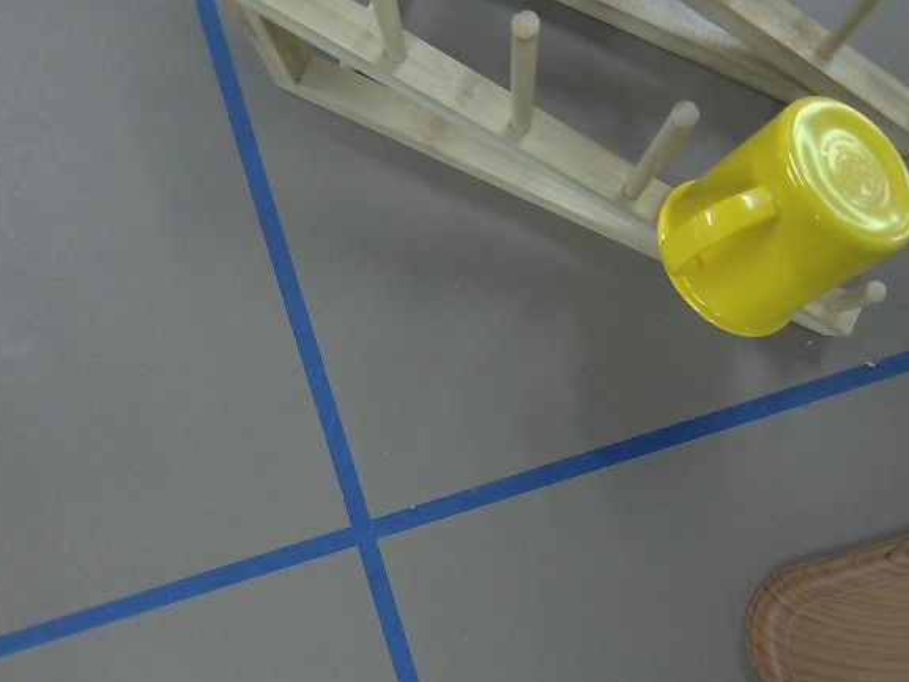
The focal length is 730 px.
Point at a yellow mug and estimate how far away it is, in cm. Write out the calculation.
Location: (808, 203)
Opposite edges: (736, 150), (834, 285)
Size in the image = √((834 - 736)² + (285 - 150)²) = 167 px
Actual size ≈ 6.3 cm
Distance = focal length · actual size / size in the image = 730 · 6.3 / 167 = 27.5 cm
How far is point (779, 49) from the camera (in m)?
0.336
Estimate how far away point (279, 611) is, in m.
0.364
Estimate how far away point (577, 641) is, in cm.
35.9
